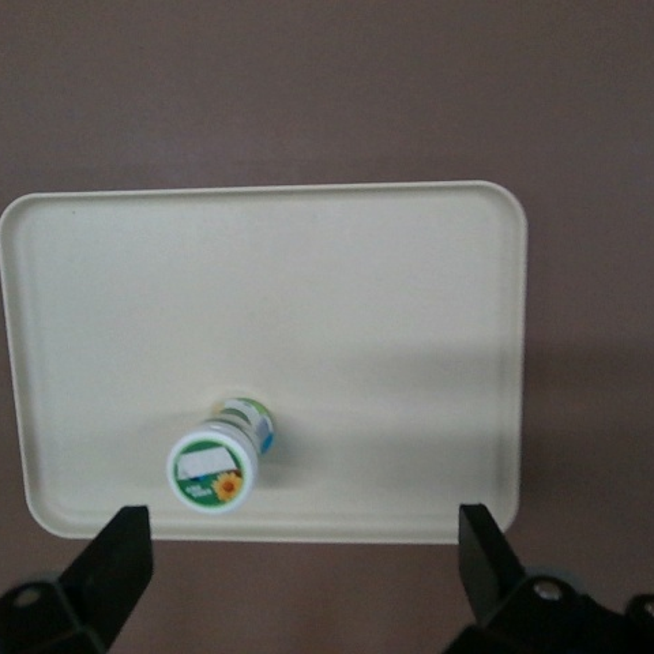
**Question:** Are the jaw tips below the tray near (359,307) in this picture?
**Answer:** yes

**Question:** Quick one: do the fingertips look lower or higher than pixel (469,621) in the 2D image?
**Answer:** higher

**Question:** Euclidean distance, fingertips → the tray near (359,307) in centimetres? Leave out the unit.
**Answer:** 24.1

